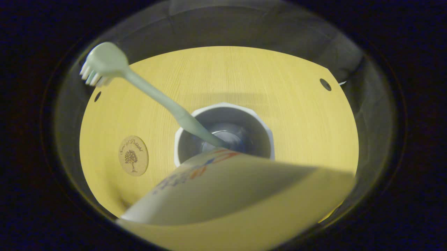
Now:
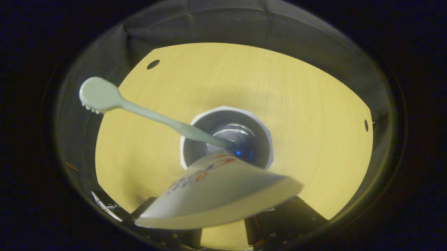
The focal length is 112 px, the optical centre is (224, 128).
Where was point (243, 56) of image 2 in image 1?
[149, 68]
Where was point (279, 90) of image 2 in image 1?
[170, 86]
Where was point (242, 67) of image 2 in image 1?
[145, 79]
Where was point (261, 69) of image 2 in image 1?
[159, 74]
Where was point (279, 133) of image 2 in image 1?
[168, 127]
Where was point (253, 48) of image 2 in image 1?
[162, 55]
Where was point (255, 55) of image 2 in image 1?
[160, 62]
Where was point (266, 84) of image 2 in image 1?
[160, 86]
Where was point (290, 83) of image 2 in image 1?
[184, 75]
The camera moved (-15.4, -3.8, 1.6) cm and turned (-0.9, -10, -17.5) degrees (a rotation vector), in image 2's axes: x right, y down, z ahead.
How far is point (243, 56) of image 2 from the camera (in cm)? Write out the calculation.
Same point in image 1: (149, 68)
Lens distortion: too large to triangulate
Depth ≈ 23.1 cm
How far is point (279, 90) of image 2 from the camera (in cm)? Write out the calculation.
Same point in image 1: (170, 86)
Lens distortion: too large to triangulate
Depth ≈ 19.7 cm
